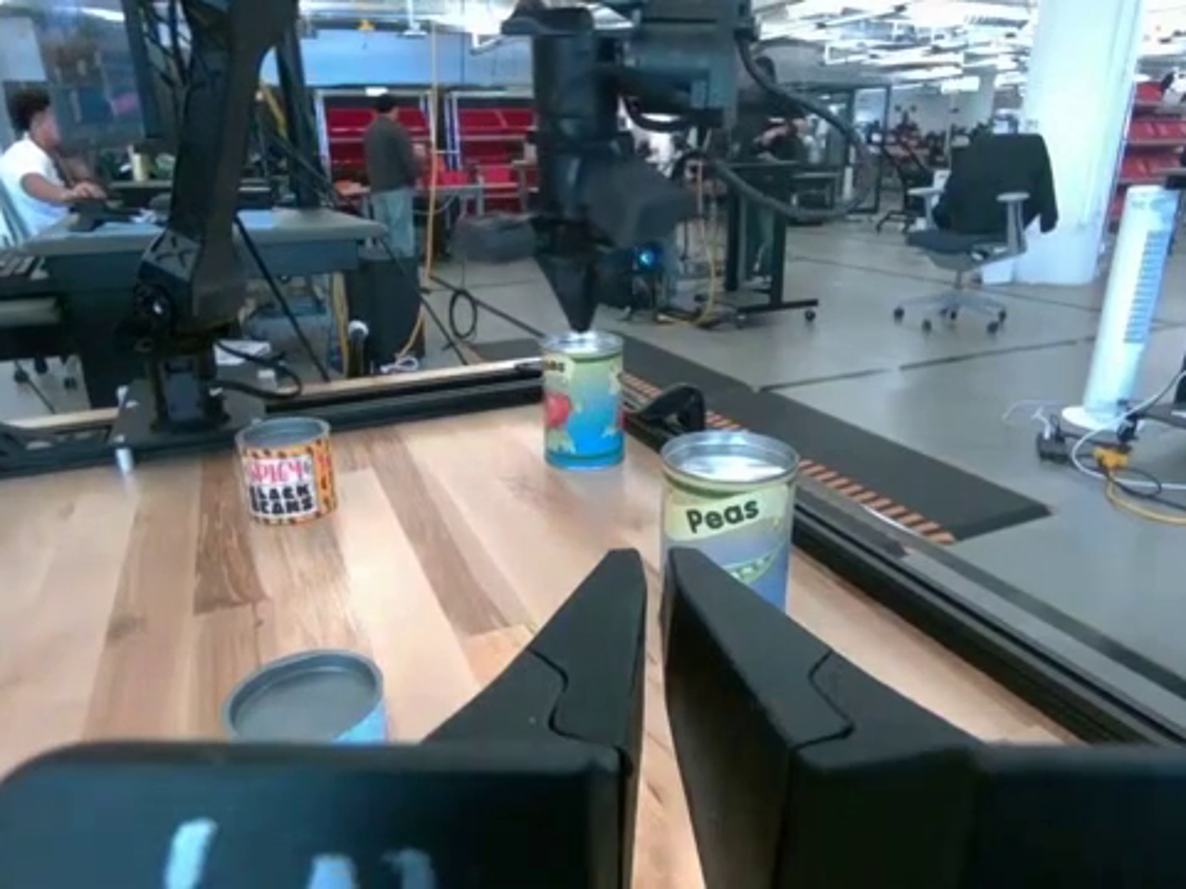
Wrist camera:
breadth of the can at (581,408) - 62mm
the can at (581,408) max extent - 110mm
the can at (581,408) observed depth - 638mm
